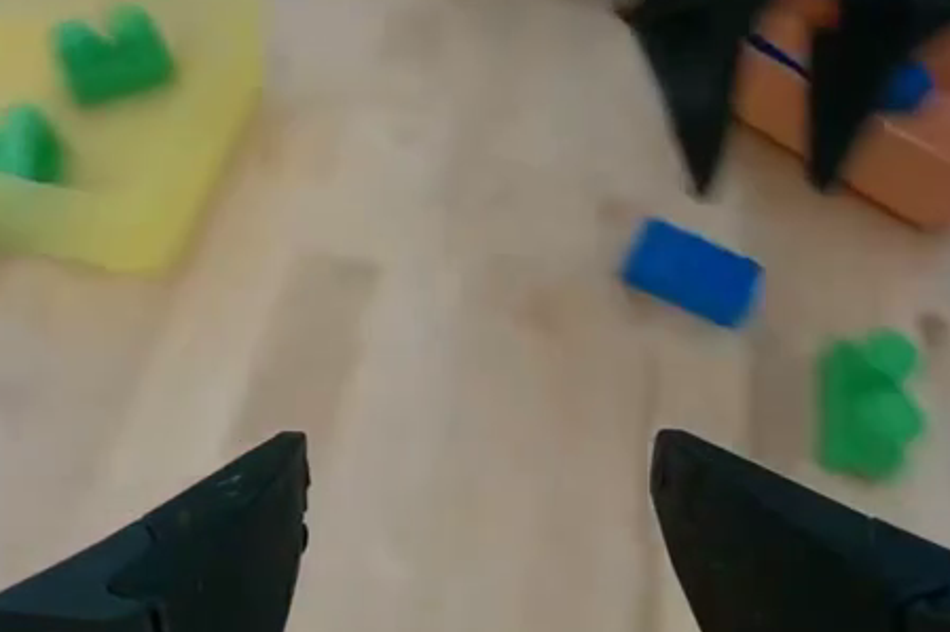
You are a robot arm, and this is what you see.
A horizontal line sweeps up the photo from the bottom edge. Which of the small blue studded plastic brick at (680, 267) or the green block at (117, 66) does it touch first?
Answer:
the small blue studded plastic brick
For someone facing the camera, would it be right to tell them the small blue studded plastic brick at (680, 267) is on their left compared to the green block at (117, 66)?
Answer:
yes
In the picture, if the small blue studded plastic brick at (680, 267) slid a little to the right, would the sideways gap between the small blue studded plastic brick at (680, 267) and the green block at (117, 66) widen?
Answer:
yes
